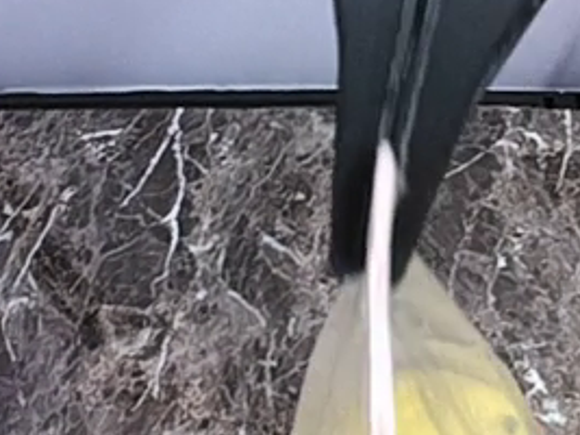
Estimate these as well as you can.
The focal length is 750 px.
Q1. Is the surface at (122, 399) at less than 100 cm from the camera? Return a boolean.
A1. true

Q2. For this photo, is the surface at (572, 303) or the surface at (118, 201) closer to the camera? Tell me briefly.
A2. Looks like the surface at (572, 303).

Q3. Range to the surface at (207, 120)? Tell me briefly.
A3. Depth: 65.4 cm.

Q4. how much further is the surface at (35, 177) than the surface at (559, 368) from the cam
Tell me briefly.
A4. 17.9 cm behind.

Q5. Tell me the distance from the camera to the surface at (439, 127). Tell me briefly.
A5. Around 9.9 cm.

